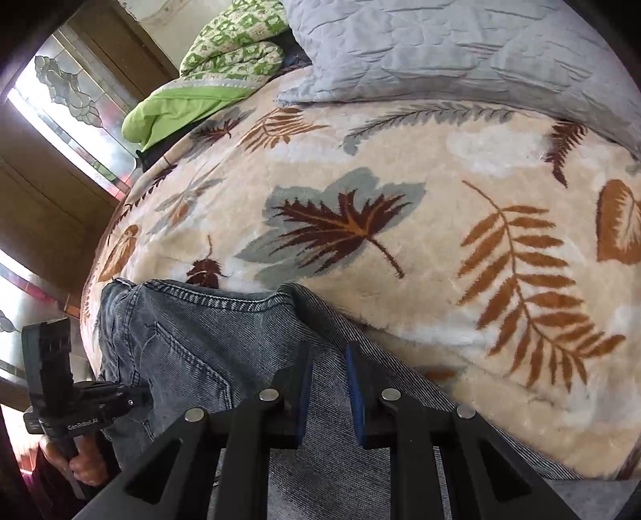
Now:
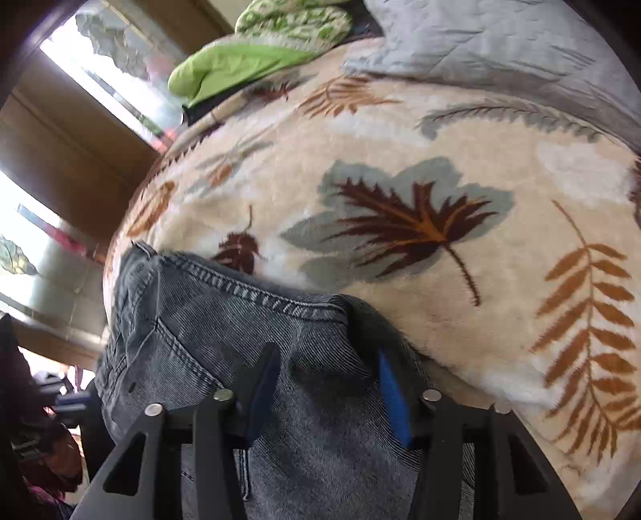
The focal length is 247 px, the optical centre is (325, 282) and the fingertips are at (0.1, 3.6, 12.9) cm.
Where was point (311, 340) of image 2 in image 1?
[270, 323]
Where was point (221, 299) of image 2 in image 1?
[198, 312]
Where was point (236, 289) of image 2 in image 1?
[209, 301]
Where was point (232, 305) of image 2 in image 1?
[208, 315]
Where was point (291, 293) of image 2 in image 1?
[252, 296]
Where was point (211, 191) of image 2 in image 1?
[174, 228]
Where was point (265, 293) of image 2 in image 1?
[233, 300]
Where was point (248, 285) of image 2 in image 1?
[219, 296]
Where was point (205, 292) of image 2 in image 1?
[184, 308]
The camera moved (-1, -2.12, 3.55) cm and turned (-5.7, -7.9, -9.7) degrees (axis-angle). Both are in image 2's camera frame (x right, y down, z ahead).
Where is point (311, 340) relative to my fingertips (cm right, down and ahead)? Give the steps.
Match in image 1: (270, 323)
Lens distortion: small
Corrected for the turn = (270, 323) rotated by (5.7, 7.9, 9.7) degrees = (301, 291)
Shift in y = 291 - 340 = -49 px
Pixels from centre = 291 - 282 = 9 px
Depth = (focal length * move down - pixels from centre * move ahead) / shift = (247 * (-2.12) - 9 * 3.55) / (-49) = (-523.64 - 31.95) / (-49) = -555.59 / (-49) = 11.3 cm
Right of the camera = (x - centre x) * depth / focal length = (311 - 325) * 11.3 / 247 = -0.6 cm
Down from the camera = (y - centre y) * depth / focal length = (340 - 282) * 11.3 / 247 = 2.7 cm
Offset = (right, down, depth) - fingertips = (-0.6, 2.7, 11.3) - (0.1, 3.6, 12.9) = (-0.7, -0.9, -1.6) cm
If I closed now, would that point be between the fingertips? maybe
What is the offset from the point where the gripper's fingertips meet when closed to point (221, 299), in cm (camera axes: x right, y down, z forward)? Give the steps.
Match in image 1: (198, 312)
Lens distortion: large, but it has little effect on this depth
Corrected for the turn = (198, 312) rotated by (5.7, 7.9, 9.7) degrees = (238, 269)
Shift in y = 269 - 299 = -30 px
Pixels from centre = 269 - 282 = -13 px
Depth = (focal length * move down - pixels from centre * move ahead) / shift = (247 * (-2.12) - (-13) * 3.55) / (-30) = (-523.64 - (-46.15)) / (-30) = -477.49 / (-30) = 15.9 cm
Right of the camera ≈ -7.1 cm
Down from the camera ≈ 1.2 cm
Offset = (right, down, depth) - fingertips = (-7.1, 1.2, 15.9) - (0.1, 3.6, 12.9) = (-7.2, -2.4, 3.0) cm
If I closed now, would that point be between the fingertips? no
